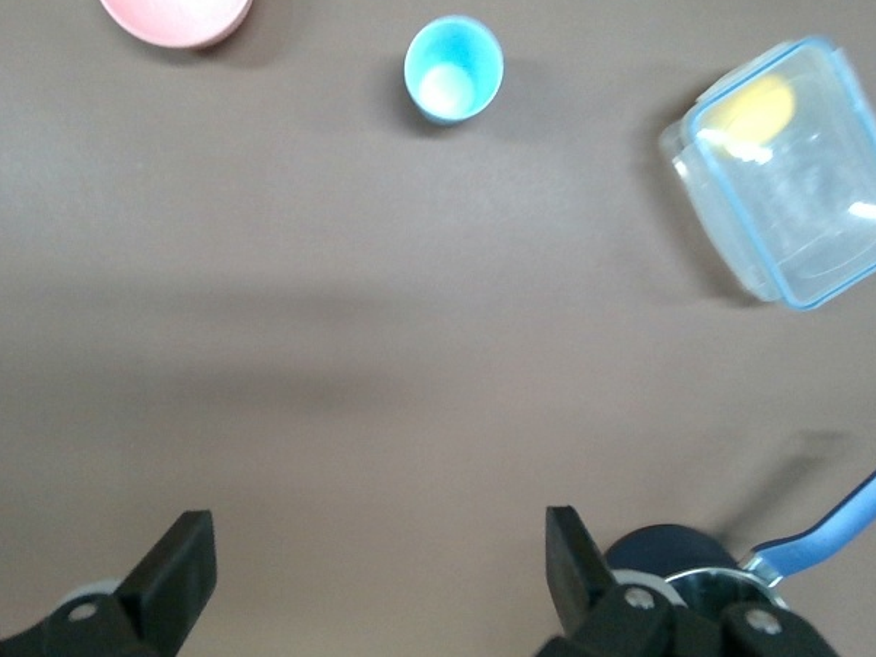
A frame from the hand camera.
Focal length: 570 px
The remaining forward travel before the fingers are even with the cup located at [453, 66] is 38 cm.
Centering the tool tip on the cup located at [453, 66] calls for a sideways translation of 4 cm right.
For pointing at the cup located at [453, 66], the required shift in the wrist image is up.
